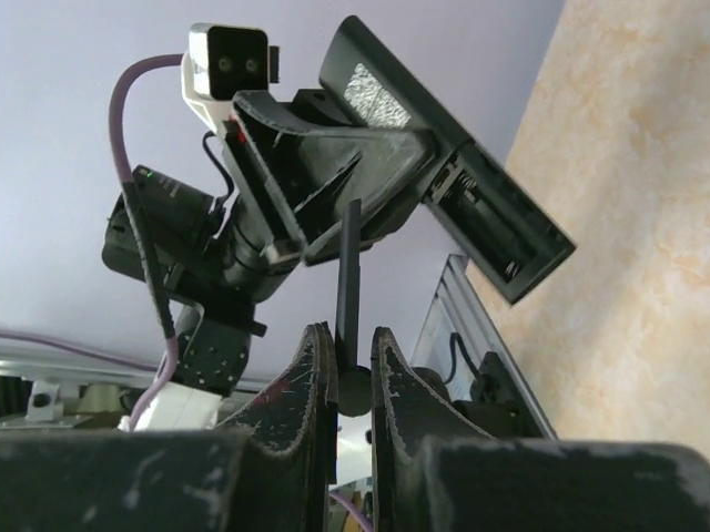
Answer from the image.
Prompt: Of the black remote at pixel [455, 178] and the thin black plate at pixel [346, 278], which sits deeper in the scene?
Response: the black remote

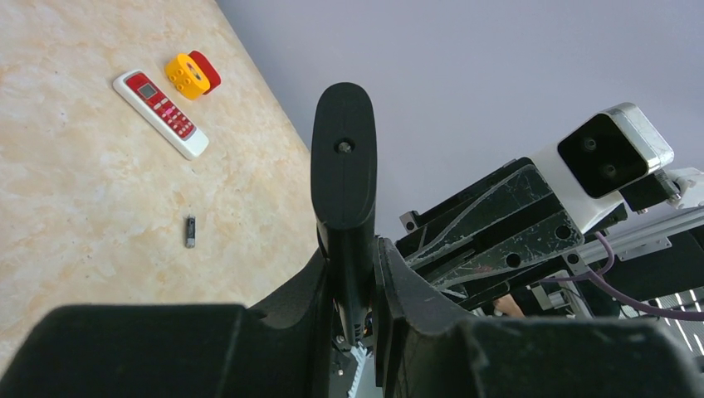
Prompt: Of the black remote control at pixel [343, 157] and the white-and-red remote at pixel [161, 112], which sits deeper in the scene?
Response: the white-and-red remote

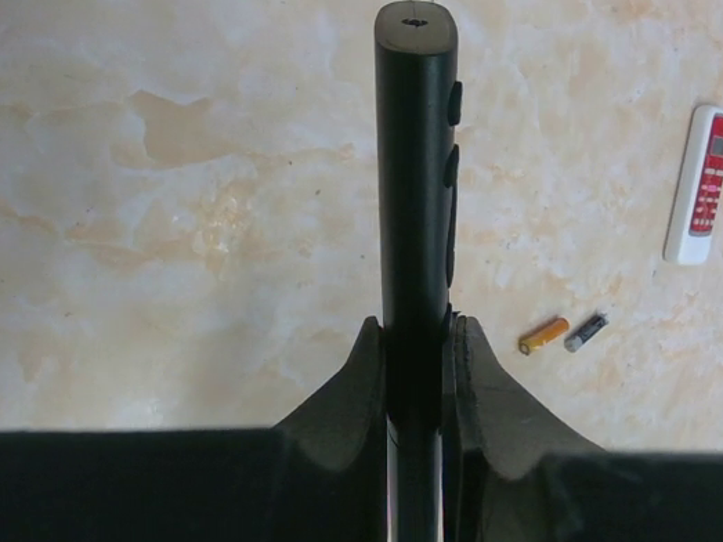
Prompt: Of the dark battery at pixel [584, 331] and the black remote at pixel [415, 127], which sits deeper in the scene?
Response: the dark battery

